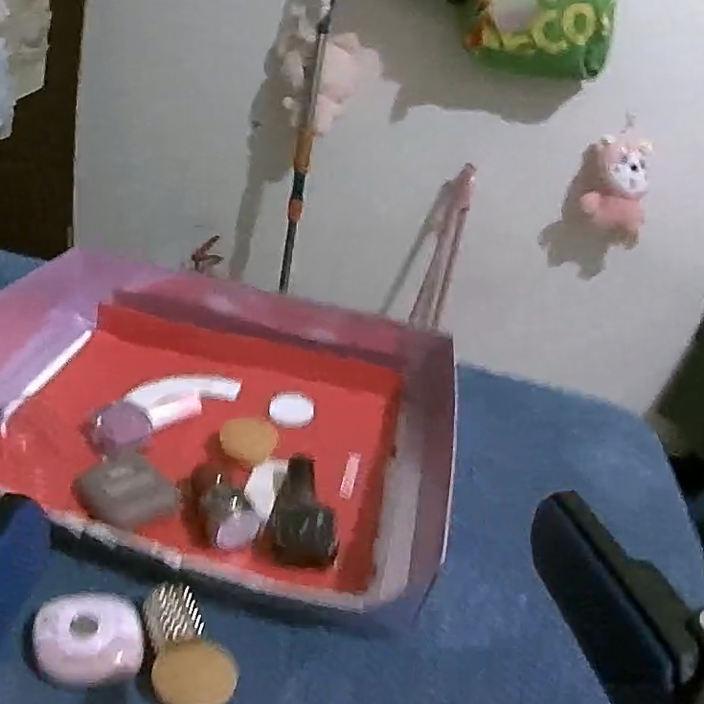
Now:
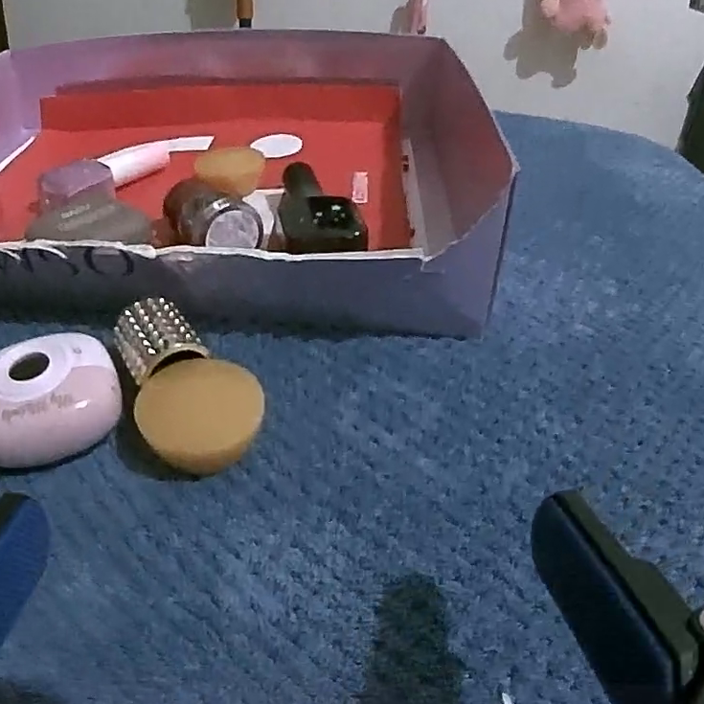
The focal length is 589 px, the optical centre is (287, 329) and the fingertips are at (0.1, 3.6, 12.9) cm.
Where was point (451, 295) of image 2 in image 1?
[382, 621]
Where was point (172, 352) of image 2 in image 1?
[183, 637]
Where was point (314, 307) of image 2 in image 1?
[285, 605]
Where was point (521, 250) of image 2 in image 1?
[461, 558]
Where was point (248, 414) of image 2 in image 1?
[224, 689]
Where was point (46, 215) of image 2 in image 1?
[96, 461]
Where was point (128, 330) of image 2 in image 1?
[155, 610]
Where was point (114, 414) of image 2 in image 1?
[137, 668]
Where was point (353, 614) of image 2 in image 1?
out of view
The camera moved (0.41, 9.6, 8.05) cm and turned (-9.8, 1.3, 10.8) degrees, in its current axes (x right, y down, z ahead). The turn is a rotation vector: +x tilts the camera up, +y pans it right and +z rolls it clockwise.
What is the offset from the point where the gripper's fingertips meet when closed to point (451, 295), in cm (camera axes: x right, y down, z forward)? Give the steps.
Match in image 1: (382, 621)
Lens distortion: too large to triangulate
Depth by eye ≈ 19.6 cm
Right of the camera ≈ 5.6 cm
Down from the camera ≈ -1.2 cm
From the fingertips = (right, down, depth) - fingertips = (5.6, -1.2, 19.6) - (0.1, 3.6, 12.9) = (5.5, -4.8, 6.7) cm
Would the fingertips close on that exact spot? no
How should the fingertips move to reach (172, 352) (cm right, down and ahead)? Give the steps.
Match in image 1: (183, 637)
Lens distortion: too large to triangulate
Depth by eye ≈ 17.3 cm
Right of the camera = (x - centre x) · depth / focal length = (172 - 287) · 17.3 / 589 = -3.4 cm
Down from the camera = (y - centre y) · depth / focal length = (352 - 329) · 17.3 / 589 = 0.7 cm
From the fingertips = (right, down, depth) - fingertips = (-3.4, 0.7, 17.3) - (0.1, 3.6, 12.9) = (-3.5, -2.9, 4.4) cm
Would the fingertips close on that exact spot? no
